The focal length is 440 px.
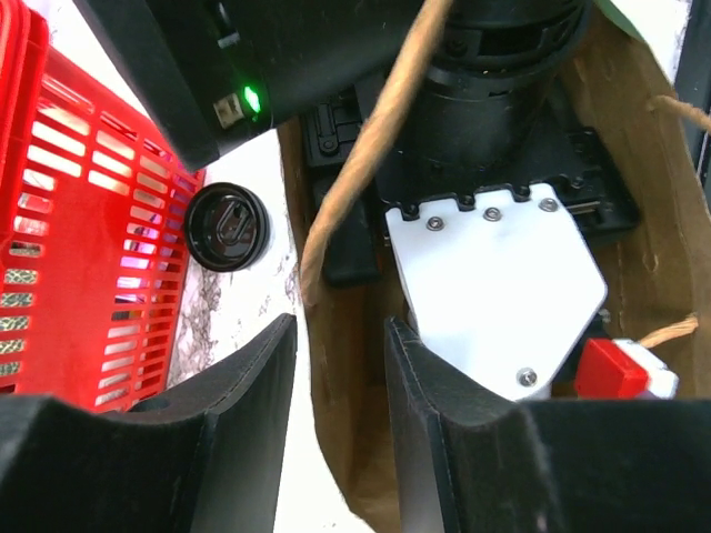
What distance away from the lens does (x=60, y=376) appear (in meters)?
0.329

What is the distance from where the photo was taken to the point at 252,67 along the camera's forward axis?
8.1 centimetres

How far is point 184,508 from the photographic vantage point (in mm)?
61

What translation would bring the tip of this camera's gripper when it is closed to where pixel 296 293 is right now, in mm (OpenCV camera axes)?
(-57, 4, 297)

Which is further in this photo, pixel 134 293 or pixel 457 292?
pixel 134 293

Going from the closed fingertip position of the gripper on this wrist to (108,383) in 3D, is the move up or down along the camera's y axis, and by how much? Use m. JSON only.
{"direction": "down", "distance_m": 0.081}

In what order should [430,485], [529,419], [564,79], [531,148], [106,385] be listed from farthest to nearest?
[106,385]
[564,79]
[531,148]
[430,485]
[529,419]

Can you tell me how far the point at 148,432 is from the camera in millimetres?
46

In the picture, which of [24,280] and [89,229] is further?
[89,229]

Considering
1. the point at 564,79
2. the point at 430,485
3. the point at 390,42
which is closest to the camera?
the point at 430,485

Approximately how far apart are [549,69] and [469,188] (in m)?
0.046

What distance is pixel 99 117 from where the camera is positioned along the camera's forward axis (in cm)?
32.0

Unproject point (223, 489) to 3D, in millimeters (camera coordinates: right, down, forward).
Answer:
(-22, 35, 70)

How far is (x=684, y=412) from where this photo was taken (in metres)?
0.034

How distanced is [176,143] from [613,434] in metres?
0.085

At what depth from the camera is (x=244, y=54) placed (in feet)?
0.258

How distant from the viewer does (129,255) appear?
1.240 feet

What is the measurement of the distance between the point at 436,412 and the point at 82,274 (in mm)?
346

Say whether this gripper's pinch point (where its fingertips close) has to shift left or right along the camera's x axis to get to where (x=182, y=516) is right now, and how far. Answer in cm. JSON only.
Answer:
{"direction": "left", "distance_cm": 1.8}

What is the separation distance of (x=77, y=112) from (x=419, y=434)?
340 millimetres

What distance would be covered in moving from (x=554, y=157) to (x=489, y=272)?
5.7cm

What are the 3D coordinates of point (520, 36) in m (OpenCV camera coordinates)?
(0.043, -0.062, 0.114)

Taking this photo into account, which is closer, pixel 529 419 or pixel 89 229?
pixel 529 419

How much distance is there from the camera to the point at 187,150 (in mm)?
87

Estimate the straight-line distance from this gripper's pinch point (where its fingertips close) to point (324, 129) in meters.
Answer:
0.095

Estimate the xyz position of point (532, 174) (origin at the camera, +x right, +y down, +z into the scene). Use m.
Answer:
(0.064, -0.035, 0.158)

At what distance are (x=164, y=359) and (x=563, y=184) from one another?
0.434m
